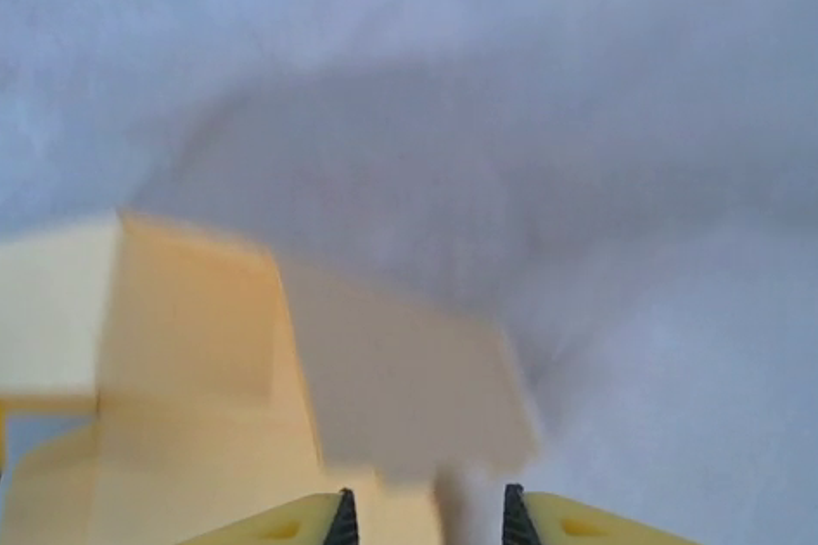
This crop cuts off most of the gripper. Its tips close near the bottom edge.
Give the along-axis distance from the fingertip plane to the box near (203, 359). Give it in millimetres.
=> 64 millimetres
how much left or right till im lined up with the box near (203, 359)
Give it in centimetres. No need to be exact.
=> left: 5 centimetres
